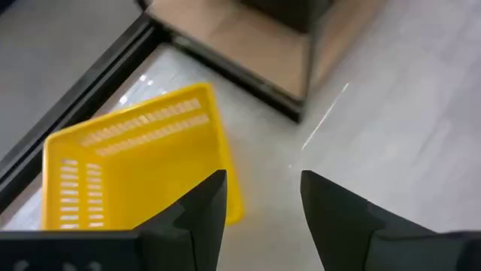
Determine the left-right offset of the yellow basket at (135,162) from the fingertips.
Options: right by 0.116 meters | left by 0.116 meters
left by 0.116 meters
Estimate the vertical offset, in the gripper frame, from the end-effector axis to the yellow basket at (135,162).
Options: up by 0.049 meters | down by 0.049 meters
down by 0.049 meters
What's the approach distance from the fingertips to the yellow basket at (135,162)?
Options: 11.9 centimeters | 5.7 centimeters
11.9 centimeters
